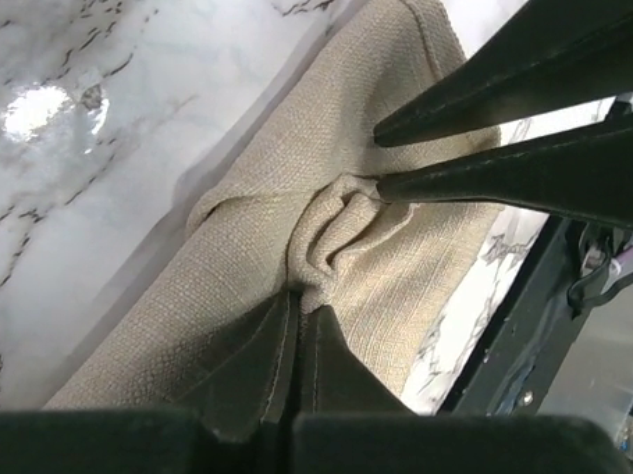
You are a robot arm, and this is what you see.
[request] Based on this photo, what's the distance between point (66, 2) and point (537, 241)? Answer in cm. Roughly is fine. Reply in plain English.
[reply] The 3D distance between point (66, 2) and point (537, 241) comes to 28 cm.
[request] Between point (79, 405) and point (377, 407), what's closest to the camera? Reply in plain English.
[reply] When point (79, 405) and point (377, 407) are compared by distance to the camera, the closer is point (377, 407).
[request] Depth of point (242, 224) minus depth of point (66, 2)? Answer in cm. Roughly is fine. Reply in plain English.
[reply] The distance from the camera to point (242, 224) exceeds that to point (66, 2) by 3 cm.
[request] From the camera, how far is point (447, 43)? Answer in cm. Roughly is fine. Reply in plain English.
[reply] In camera coordinates, point (447, 43) has a depth of 15 cm.
